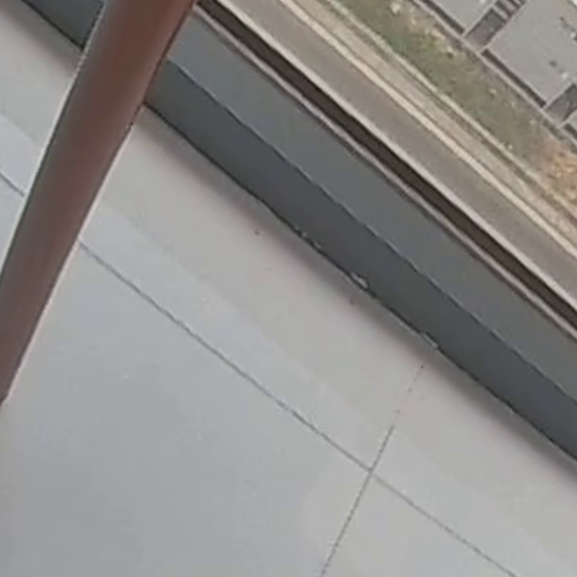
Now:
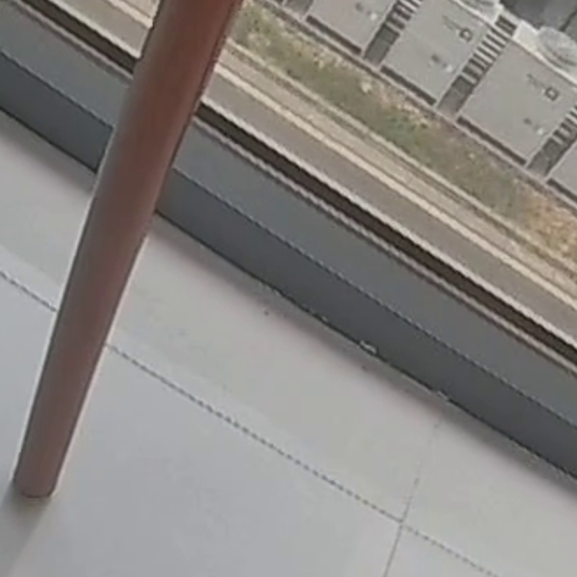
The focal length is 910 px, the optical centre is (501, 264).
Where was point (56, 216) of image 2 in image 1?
[44, 99]
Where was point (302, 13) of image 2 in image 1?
out of view
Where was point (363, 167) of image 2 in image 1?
[375, 93]
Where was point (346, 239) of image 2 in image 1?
[347, 164]
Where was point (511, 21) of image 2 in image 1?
out of view
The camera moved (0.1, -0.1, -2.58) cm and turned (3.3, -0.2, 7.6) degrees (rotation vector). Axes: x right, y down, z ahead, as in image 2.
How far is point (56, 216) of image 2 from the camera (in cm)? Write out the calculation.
Same point in image 1: (44, 99)
Lens distortion: too large to triangulate
Depth ≈ 64.4 cm
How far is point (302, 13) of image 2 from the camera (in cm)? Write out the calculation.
Same point in image 1: out of view, so can't triangulate
Depth ≈ 67.6 cm
